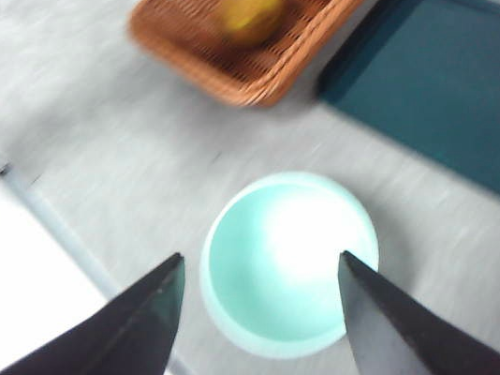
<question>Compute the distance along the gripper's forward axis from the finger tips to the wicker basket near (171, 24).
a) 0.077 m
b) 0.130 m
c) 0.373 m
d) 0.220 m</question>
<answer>c) 0.373 m</answer>
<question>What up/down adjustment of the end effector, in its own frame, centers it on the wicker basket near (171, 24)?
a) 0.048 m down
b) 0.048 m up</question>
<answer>b) 0.048 m up</answer>
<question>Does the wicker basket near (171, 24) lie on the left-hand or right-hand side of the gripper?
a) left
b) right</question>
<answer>a) left</answer>
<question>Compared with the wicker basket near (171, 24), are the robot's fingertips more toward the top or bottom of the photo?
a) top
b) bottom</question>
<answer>b) bottom</answer>
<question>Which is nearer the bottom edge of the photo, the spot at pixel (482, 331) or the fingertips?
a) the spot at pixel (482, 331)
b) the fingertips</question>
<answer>a) the spot at pixel (482, 331)</answer>
